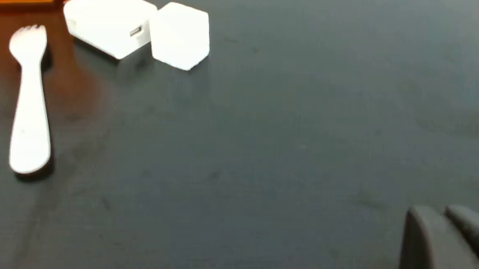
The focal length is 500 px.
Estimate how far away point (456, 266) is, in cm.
8.7
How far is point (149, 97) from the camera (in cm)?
34.1
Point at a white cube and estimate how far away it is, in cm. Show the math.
Location: (180, 35)
Edges: (179, 3), (179, 68)
Size in pixels = 68 - 3 = 65 px
Physical size ~ 4.7 cm
Distance = focal length * physical size / size in pixels = 500 * 4.7 / 65 = 36.2 cm
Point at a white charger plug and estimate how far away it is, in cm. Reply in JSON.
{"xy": [109, 20], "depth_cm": 36.4}
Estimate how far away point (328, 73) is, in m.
0.36
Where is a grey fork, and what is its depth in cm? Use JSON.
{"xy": [30, 102], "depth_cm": 32.3}
